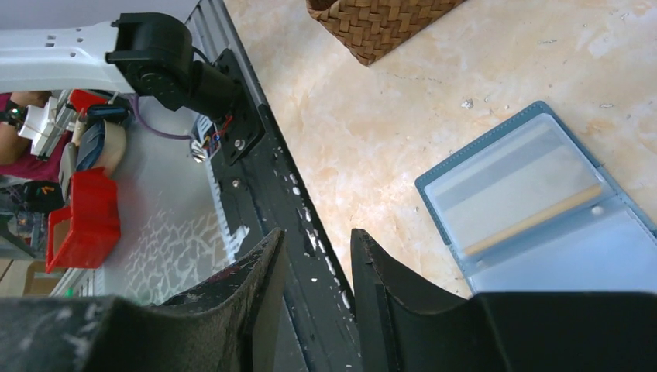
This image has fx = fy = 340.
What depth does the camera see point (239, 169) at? Point (239, 169) lies at roughly 420 mm from the camera.
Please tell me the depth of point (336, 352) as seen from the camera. From where the picture was taken, point (336, 352) is about 280 mm away.
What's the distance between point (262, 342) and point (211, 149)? The Euclidean distance from point (262, 342) to point (211, 149) measures 429 mm.
